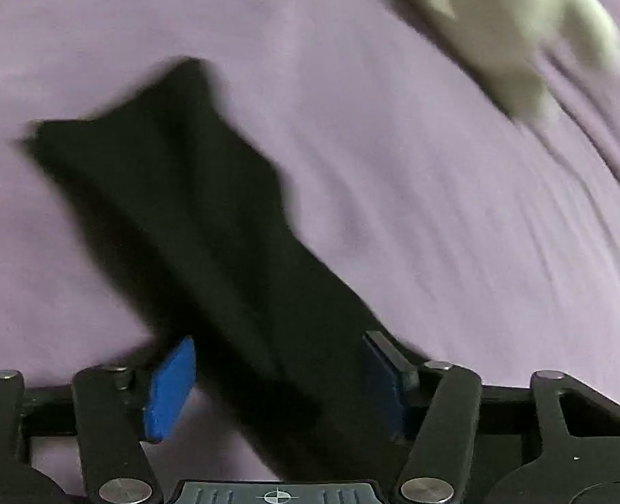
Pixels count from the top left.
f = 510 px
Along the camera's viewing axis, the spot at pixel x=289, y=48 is 282 mm out.
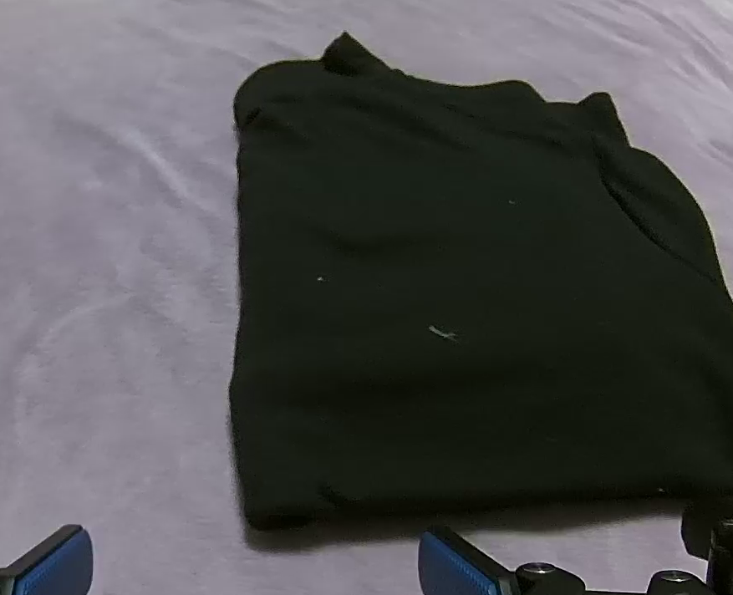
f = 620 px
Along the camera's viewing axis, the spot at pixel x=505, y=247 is 258 mm out.
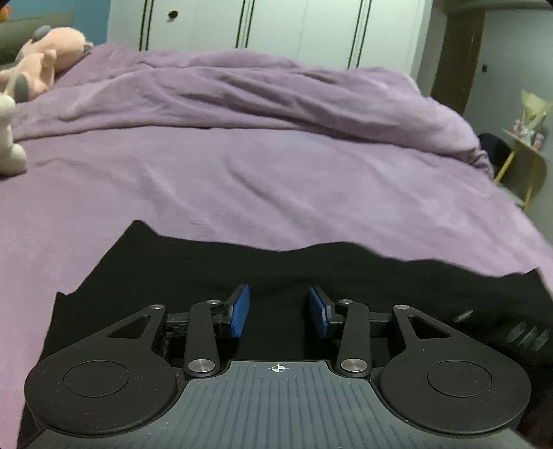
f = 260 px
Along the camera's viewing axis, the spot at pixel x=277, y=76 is 536 mm out.
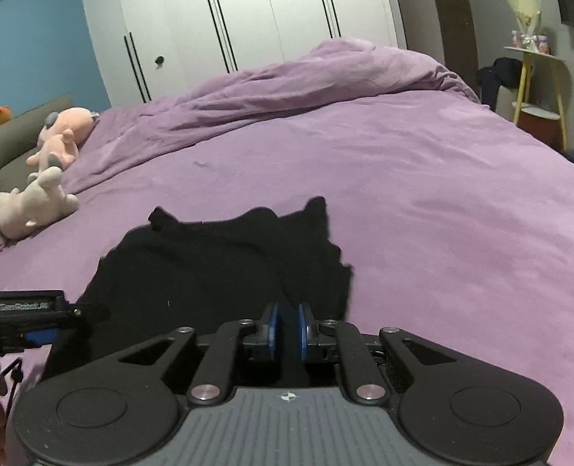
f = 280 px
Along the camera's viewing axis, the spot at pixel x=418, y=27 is 2602 mm out.
